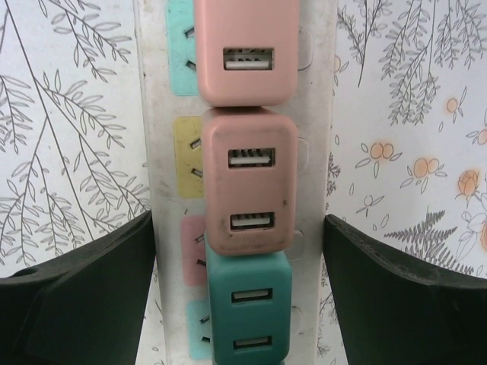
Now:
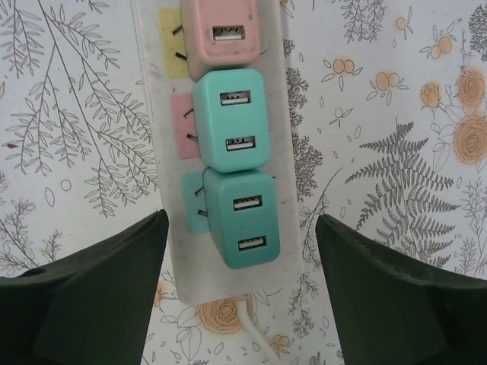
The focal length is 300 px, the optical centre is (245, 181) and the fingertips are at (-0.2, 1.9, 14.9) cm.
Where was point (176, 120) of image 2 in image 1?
[185, 245]
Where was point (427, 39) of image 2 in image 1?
[477, 122]
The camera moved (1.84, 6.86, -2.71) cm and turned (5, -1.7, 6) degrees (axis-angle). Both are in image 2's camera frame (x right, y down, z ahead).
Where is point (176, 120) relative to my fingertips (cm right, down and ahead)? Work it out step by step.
In image 1: (185, 245)
Lens distortion: small
With the camera's turn undone = (185, 245) rotated by (-5, 1.7, -6) degrees = (201, 278)
Shift in y = 278 - 120 = 158 px
Pixels from centre = 278 - 181 = 97 px
Depth = (focal length * move down - pixels from centre * move ahead) / shift = (300 * 6.86 - 97 * (-2.71)) / 158 = (2058 - (-262.87)) / 158 = 2320.87 / 158 = 14.7 cm
Right of the camera = (x - centre x) * depth / focal length = (176 - 245) * 14.7 / 300 = -3.4 cm
Down from the camera = (y - centre y) * depth / focal length = (120 - 181) * 14.7 / 300 = -3.0 cm
Offset = (right, down, depth) - fingertips = (-3.4, -3.0, 14.7) - (-0.2, 1.9, 14.9) = (-3.2, -4.9, -0.2) cm
If I closed now, would that point be between the fingertips? no
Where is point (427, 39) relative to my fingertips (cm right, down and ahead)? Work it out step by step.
In image 1: (477, 122)
Lens distortion: small
With the camera's turn undone = (477, 122) rotated by (-5, 1.7, -6) degrees = (481, 123)
Shift in y = 123 - 39 = 84 px
Pixels from centre = 123 - 181 = -58 px
Depth = (focal length * move down - pixels from centre * move ahead) / shift = (300 * 6.86 - (-58) * (-2.71)) / 84 = (2058 - 157.18) / 84 = 1900.82 / 84 = 22.6 cm
Right of the camera ≈ 13.9 cm
Down from the camera ≈ -10.9 cm
Offset = (right, down, depth) - fingertips = (13.9, -10.9, 22.6) - (-0.2, 1.9, 14.9) = (14.1, -12.8, 7.7) cm
If I closed now, would that point be between the fingertips? no
